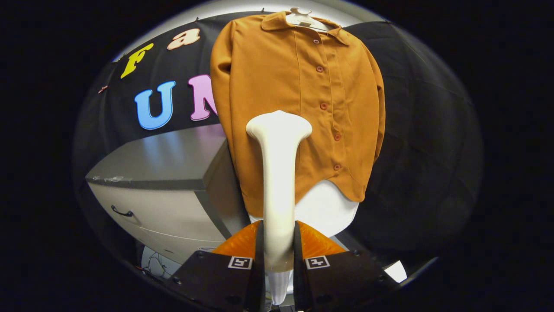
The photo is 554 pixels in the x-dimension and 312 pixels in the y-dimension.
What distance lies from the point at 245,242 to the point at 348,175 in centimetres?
32.8

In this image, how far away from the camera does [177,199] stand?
0.456ft

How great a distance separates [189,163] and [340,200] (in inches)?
15.24

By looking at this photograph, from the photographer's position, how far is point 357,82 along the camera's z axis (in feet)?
0.846

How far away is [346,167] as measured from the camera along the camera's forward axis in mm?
335

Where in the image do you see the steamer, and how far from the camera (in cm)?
(278, 173), 14.0 cm

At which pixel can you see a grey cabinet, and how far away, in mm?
(173,182), 127 mm

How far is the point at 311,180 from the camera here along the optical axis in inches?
12.56

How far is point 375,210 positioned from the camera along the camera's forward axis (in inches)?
27.86

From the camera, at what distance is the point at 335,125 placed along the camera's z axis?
28.9cm

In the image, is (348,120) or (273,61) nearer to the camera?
(273,61)

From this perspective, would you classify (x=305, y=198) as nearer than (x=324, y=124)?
No

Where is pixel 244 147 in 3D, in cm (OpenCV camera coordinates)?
(-6.5, -2.9, 25.7)

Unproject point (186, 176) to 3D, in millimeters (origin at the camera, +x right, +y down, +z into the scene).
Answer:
(-103, 19, 131)

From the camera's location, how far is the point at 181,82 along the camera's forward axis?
1.764 feet

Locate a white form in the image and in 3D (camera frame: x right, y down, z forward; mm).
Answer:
(325, 208), at (130, 152, 371)

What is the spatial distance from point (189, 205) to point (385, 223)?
3.194ft

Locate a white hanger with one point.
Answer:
[301, 18]

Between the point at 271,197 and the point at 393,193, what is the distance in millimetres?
794

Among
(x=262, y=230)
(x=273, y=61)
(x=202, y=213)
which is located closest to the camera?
(x=262, y=230)

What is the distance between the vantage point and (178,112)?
2.031 feet
